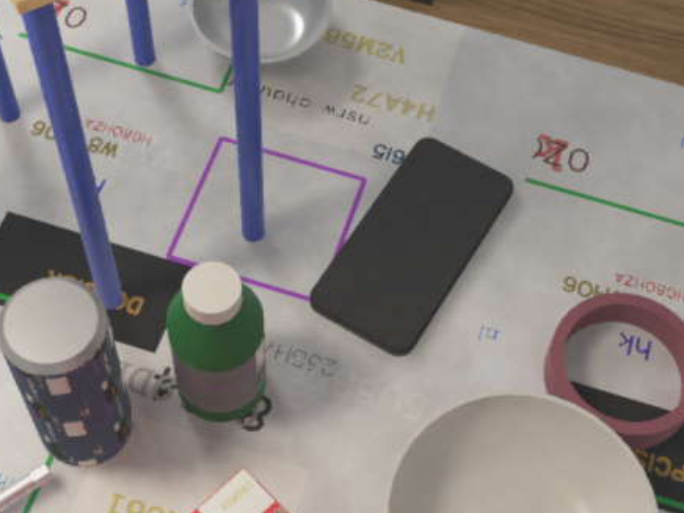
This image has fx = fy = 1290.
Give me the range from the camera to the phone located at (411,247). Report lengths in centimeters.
80.2 centimetres

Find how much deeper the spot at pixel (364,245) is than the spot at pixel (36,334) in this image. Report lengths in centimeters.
17.6 centimetres

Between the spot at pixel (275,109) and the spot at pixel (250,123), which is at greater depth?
the spot at pixel (275,109)

